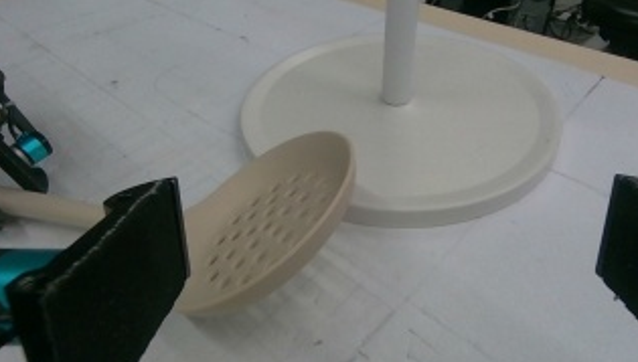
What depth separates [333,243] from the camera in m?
0.22

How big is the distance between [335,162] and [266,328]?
0.08 metres

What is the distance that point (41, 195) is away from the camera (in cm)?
23.8

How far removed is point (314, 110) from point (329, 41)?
0.432 ft

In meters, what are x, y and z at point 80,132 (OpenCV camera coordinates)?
(-0.163, -0.034, 0.310)

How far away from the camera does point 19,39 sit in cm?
44.2

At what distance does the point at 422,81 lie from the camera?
0.990ft

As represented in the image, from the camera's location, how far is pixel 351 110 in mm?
283

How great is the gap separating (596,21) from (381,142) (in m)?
0.97

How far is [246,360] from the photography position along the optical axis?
17.6cm

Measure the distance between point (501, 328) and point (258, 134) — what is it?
0.558ft

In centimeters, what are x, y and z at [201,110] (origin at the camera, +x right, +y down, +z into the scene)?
(-8.3, -5.1, 32.0)

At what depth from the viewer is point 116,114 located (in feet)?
1.06

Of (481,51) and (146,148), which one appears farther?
(481,51)

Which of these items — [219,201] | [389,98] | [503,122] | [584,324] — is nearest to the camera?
[584,324]

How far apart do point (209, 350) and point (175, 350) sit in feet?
0.05

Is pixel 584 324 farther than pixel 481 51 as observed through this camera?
No

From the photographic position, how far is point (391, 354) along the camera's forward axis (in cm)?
17.2

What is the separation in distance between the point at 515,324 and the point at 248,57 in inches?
11.62

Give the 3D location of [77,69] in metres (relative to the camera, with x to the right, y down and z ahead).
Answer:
(-0.204, -0.095, 0.384)

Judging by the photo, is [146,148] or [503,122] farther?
[146,148]

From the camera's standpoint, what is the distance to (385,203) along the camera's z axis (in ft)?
0.71

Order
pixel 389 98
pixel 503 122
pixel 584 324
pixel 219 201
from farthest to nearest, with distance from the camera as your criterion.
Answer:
pixel 389 98
pixel 503 122
pixel 219 201
pixel 584 324
